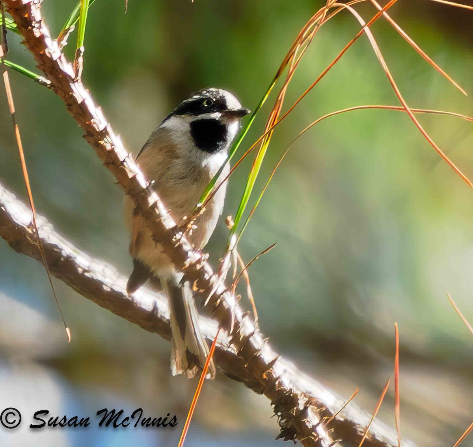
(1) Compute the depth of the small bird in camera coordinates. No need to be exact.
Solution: 239 millimeters
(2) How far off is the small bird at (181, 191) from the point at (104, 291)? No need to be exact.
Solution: 42 millimeters
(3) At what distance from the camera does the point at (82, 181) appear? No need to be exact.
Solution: 244 millimeters
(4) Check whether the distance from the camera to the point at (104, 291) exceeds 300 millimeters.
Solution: No
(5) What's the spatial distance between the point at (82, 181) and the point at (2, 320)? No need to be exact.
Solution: 53 millimeters
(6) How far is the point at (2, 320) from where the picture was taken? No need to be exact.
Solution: 228 millimeters
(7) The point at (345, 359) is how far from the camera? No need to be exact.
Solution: 260 millimeters
